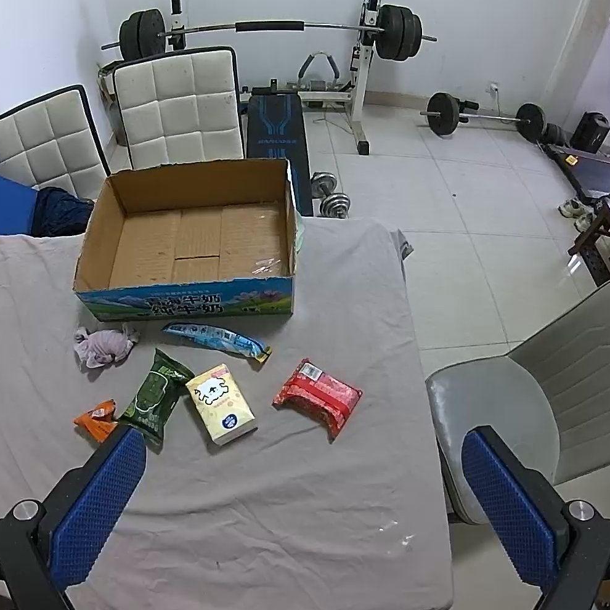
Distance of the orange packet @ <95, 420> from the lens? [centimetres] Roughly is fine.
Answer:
44 centimeters
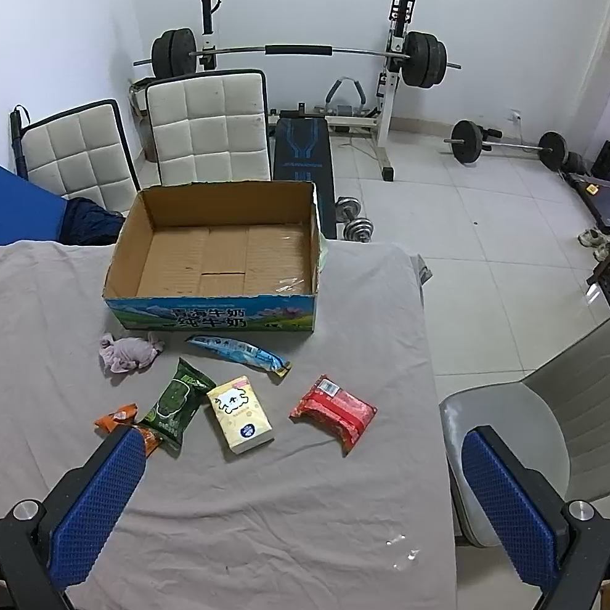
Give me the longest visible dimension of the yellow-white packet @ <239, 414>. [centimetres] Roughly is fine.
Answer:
10 centimeters
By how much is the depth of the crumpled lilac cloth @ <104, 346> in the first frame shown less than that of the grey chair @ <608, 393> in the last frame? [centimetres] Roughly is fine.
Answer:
14 centimeters
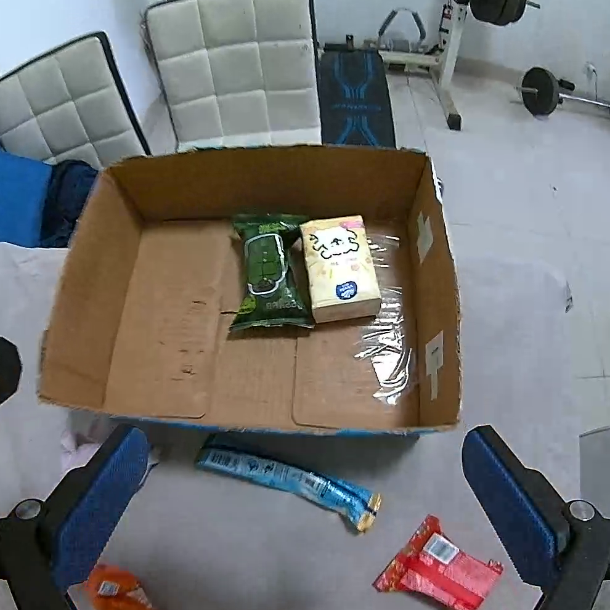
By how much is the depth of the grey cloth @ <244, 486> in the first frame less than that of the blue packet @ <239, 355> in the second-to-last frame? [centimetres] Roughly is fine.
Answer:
12 centimeters
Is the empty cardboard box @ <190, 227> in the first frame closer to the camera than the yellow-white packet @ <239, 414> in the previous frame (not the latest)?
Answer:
Nope
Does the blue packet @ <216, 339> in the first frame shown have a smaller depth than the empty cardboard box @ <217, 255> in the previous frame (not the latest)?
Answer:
Yep
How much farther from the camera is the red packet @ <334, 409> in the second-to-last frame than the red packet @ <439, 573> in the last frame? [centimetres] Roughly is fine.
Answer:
26 centimeters
